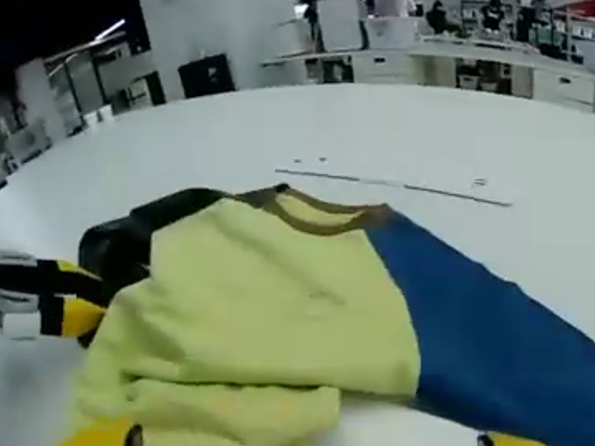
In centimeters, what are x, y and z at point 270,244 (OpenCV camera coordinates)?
(-2.2, 1.8, 29.6)

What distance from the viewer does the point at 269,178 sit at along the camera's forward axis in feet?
1.457

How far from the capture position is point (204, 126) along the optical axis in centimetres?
77.6

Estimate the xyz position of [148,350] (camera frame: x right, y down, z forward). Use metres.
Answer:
(-0.098, 0.080, 0.200)

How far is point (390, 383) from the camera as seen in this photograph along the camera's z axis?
163mm

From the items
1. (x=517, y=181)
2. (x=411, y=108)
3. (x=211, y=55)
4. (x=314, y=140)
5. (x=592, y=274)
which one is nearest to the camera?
(x=592, y=274)

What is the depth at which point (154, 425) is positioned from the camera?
0.155m

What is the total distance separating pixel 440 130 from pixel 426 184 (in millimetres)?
210

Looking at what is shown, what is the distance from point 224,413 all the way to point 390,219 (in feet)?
0.717

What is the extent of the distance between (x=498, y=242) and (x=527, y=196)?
10.6 centimetres

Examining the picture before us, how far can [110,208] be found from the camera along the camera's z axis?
0.480 m

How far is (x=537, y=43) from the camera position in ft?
12.033

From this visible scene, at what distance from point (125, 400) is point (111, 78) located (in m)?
6.433

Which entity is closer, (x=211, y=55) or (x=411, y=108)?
(x=411, y=108)

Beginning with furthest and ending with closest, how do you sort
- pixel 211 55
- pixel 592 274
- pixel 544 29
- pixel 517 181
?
pixel 544 29 → pixel 211 55 → pixel 517 181 → pixel 592 274

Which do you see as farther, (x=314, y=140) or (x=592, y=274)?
(x=314, y=140)

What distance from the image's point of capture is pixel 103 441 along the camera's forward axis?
7.7 cm

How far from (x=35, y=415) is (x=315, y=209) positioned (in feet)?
1.025

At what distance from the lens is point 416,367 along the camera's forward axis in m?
0.166

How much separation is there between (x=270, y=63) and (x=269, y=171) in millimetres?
2353

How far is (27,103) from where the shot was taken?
4.194 m

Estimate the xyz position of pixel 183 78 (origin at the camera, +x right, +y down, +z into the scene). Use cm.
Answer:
(-86.9, -113.4, 243.1)
